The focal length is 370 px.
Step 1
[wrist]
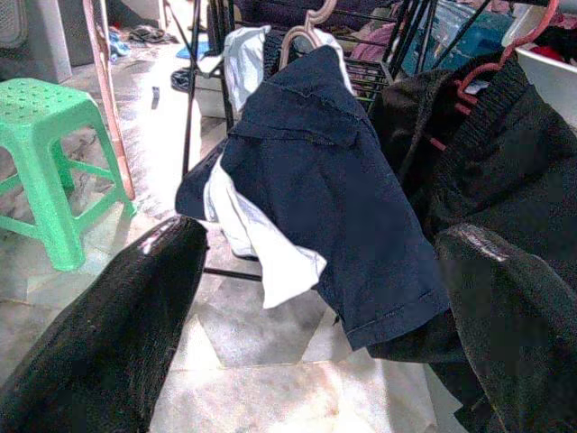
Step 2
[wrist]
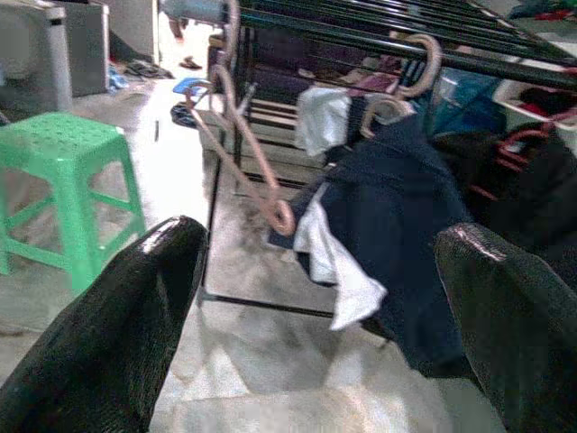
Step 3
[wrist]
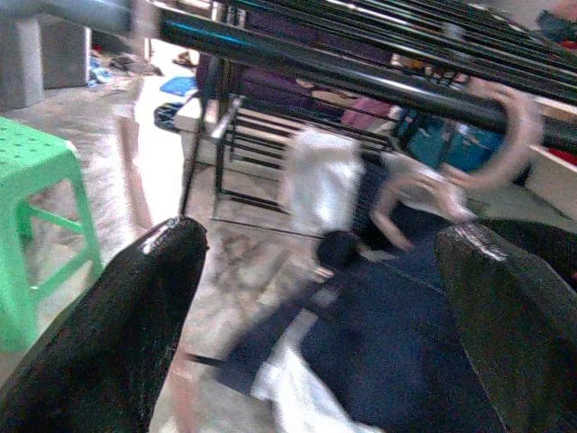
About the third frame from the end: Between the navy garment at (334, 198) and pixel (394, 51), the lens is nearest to the navy garment at (334, 198).
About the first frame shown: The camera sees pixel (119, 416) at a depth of 6.4 cm.
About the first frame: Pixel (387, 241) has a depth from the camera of 34.6 cm.
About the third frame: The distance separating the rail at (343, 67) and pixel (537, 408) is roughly 16.9 cm.
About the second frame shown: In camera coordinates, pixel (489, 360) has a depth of 7.9 cm.
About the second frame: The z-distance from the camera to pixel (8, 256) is 98.6 cm.
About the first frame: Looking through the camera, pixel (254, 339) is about 88.5 cm away.
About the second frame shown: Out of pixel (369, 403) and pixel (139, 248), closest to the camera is pixel (139, 248).
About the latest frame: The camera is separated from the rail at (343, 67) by 19.1 cm.
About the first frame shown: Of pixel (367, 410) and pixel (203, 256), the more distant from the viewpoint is pixel (367, 410).
